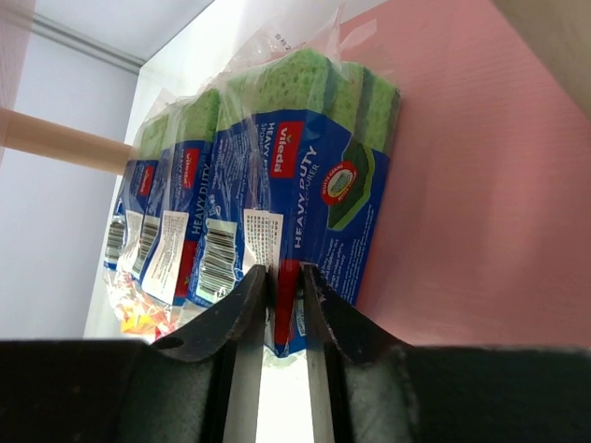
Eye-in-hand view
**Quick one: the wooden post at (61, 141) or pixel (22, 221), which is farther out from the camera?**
I'd go with pixel (22, 221).

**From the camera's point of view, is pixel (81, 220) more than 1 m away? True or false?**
false

